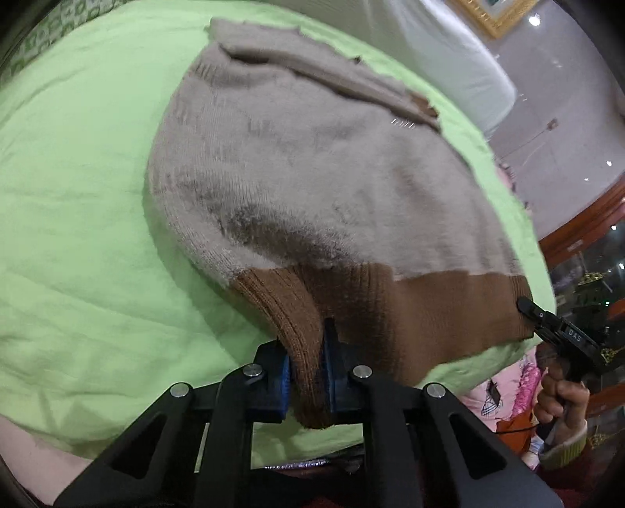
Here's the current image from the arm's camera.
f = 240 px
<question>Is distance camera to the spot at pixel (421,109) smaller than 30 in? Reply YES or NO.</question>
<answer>YES</answer>
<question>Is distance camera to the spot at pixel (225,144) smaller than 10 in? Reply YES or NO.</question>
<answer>YES</answer>
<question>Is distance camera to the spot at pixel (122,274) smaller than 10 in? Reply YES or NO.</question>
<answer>YES</answer>
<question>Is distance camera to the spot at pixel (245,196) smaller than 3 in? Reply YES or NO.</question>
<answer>NO</answer>
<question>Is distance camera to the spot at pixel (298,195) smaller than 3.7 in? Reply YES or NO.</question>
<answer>NO</answer>
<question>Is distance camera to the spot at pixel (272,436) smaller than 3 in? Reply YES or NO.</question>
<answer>NO</answer>
